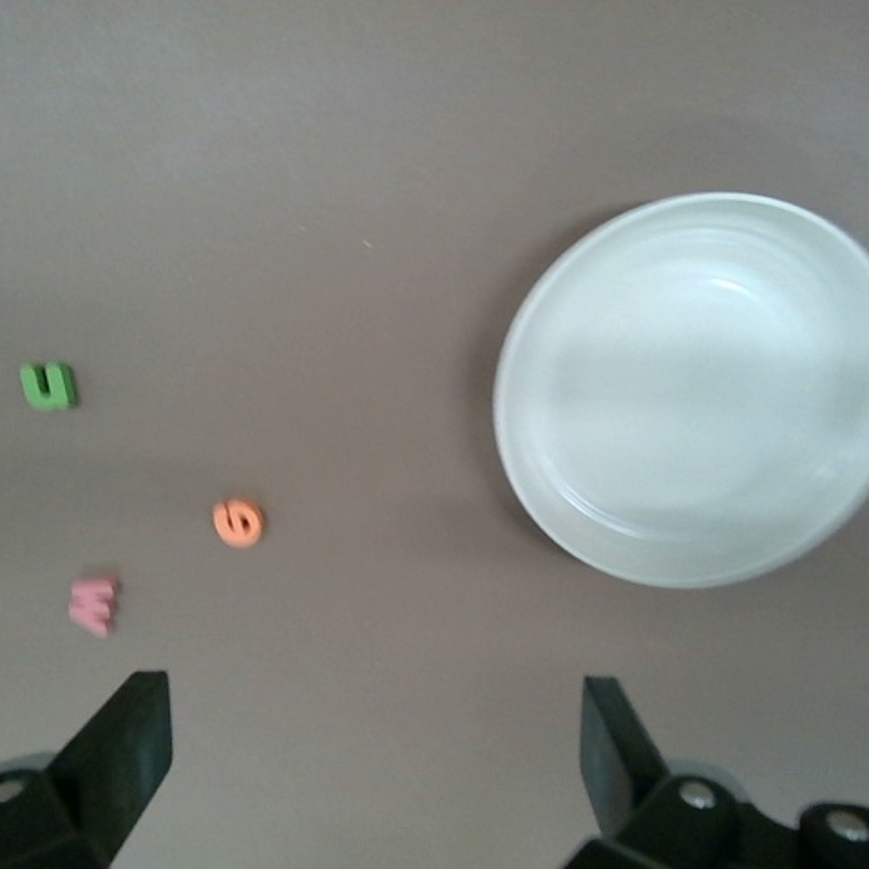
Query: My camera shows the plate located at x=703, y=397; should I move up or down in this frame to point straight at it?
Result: That's a move up.
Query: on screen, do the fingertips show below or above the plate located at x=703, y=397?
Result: In the photo, the fingertips are below the plate located at x=703, y=397.
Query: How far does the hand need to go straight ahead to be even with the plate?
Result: Roughly 20.5 cm ahead of the tips.
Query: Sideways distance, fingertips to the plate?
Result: Estimate: 15.5 cm right.
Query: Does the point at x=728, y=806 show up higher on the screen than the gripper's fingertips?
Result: No.
